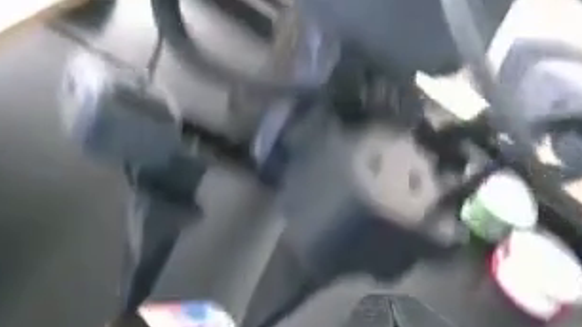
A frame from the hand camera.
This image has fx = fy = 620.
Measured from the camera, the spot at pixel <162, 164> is 22.0 centimeters away.
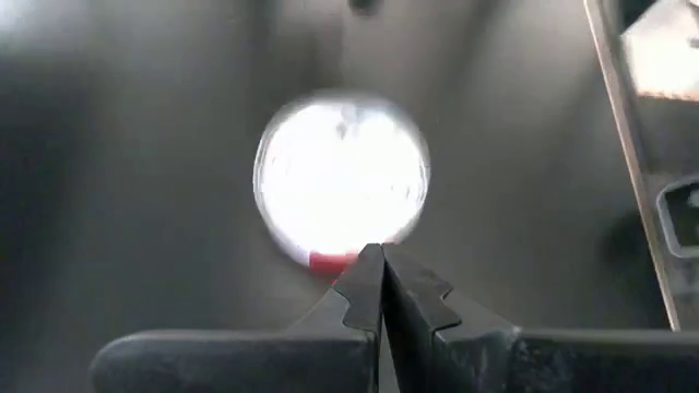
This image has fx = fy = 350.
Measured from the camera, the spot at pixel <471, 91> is 24.0 centimeters away.
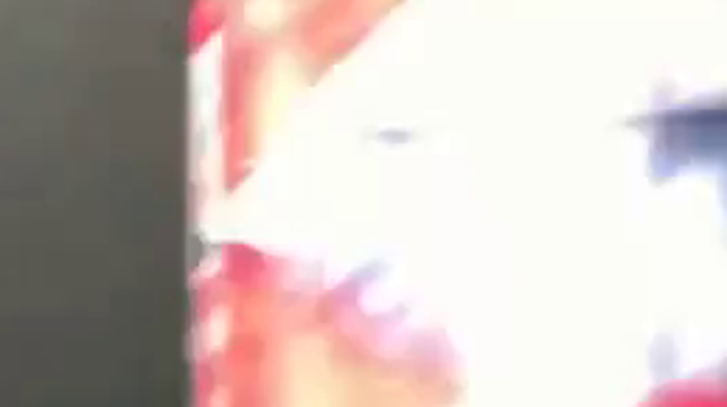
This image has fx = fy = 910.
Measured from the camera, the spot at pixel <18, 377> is 10.5 centimeters away.
